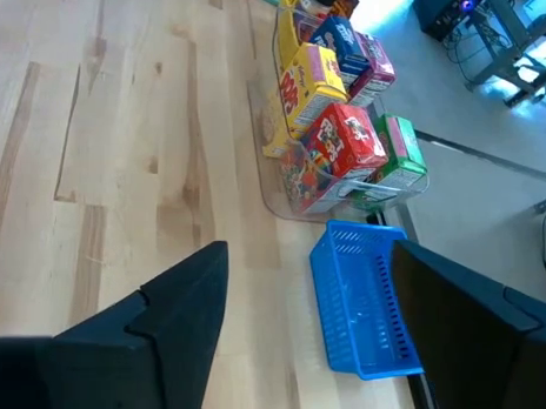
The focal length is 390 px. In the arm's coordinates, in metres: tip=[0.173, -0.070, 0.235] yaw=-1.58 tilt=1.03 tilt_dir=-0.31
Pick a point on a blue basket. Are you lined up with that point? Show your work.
Blue basket: pixel (361, 303)
Spot straight below the gripper: (150, 385)
Error right in the image ≈ 0.218 m
Error up in the image ≈ 0.099 m
Image right, in the arm's axes = (cos(yaw), sin(yaw)) = (cos(-1.58), sin(-1.58)) = (-0.009, -1.000)
Image up, in the arm's axes = (-sin(yaw), cos(yaw)) = (1.000, -0.009)
Move = error right × image right + error up × image up = 0.218 × (-0.009, -1.000) + 0.099 × (1.000, -0.009) = (0.097, -0.219) m
New position = tip + move = (0.173, -0.070) + (0.097, -0.219) = (0.270, -0.289) m
Length of the move = √(0.097² + (-0.219)²) = 0.240 m
Lined up (within 0.02 m)? 0.240 ≥ 0.02, so no
